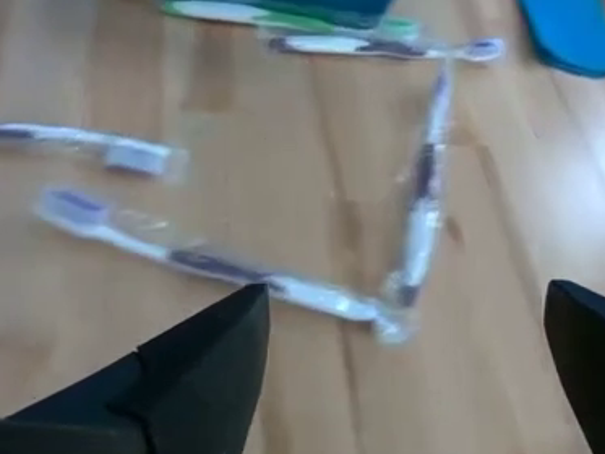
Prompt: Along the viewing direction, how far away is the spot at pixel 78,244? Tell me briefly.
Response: Around 27.2 cm.

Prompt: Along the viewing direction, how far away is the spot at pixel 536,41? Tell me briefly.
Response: Around 43.5 cm.

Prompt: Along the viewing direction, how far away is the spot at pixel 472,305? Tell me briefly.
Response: Around 29.5 cm.

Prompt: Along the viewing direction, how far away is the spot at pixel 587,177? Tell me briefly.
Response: Around 36.9 cm.

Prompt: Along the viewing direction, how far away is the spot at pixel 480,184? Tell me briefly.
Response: Around 34.4 cm.

